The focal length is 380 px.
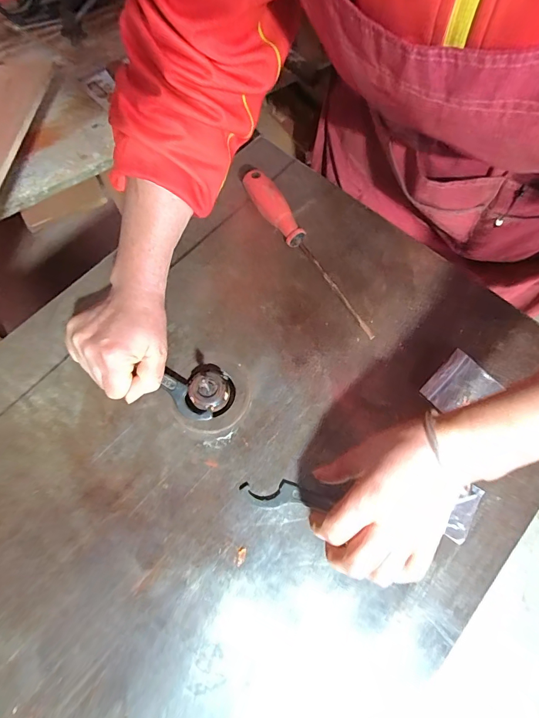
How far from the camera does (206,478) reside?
37.7 cm

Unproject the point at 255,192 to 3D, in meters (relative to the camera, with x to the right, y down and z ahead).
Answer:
(-0.018, -0.205, 0.463)

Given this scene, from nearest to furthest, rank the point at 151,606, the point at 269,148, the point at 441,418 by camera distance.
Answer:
1. the point at 441,418
2. the point at 151,606
3. the point at 269,148

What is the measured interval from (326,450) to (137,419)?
0.657 ft

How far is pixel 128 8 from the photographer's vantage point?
298mm

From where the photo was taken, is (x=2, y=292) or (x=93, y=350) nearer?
(x=93, y=350)

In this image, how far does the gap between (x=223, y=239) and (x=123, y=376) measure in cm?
22.0

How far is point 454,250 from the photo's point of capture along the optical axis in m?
0.541

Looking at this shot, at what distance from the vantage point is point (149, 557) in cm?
35.1

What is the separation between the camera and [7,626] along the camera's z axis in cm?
33.3

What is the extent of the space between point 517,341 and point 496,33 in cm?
33.7

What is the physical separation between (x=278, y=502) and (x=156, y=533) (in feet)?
0.391

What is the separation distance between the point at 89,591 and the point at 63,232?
141.6 cm

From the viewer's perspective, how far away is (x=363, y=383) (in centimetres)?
41.1

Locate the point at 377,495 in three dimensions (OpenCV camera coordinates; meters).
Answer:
(0.082, 0.104, 0.287)

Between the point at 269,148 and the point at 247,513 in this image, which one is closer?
the point at 247,513

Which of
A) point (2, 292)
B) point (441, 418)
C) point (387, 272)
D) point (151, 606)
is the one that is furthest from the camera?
point (2, 292)

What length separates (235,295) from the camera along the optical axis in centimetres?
44.6

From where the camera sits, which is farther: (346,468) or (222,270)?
(222,270)

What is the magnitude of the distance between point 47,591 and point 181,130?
1.430 feet

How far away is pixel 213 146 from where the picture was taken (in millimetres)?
368

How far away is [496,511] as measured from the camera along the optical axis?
14.29 inches

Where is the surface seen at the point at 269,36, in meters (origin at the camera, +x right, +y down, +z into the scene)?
(0.000, -0.286, 0.333)
